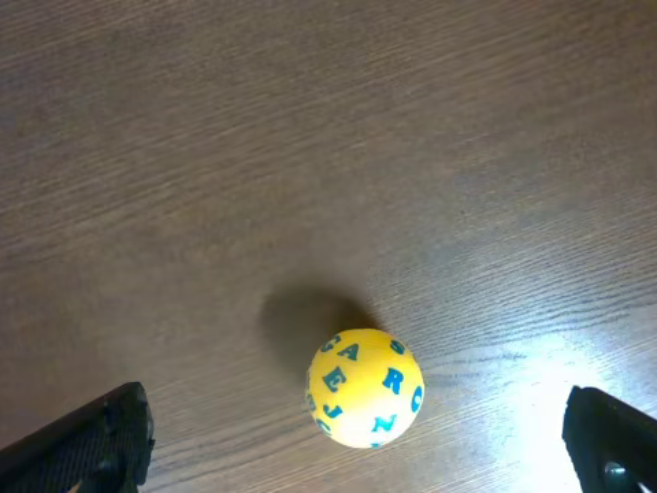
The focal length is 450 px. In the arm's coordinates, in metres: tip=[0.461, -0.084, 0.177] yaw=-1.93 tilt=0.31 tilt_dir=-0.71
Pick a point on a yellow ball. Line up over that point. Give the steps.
Yellow ball: at (364, 384)
Going straight down, the gripper lands at: (332, 261)
Offset right in the image ~ 0.014 m
Offset up in the image ~ -0.054 m
Image right, in the arm's axes = (cos(yaw), sin(yaw)) = (cos(-1.93), sin(-1.93)) = (-0.352, -0.936)
Image up, in the arm's axes = (-sin(yaw), cos(yaw)) = (0.936, -0.352)
Move = offset right * image right + offset up * image up = 0.014 * (-0.352, -0.936) + (-0.054) * (0.936, -0.352) = (-0.055, 0.006) m
Target = tip + move = (0.461, -0.084) + (-0.055, 0.006) = (0.406, -0.078) m
Length of the move = sqrt((-0.055)**2 + 0.006**2) = 0.055 m
Lined up before the move (within 0.02 m)? 0.055 >= 0.02, so no
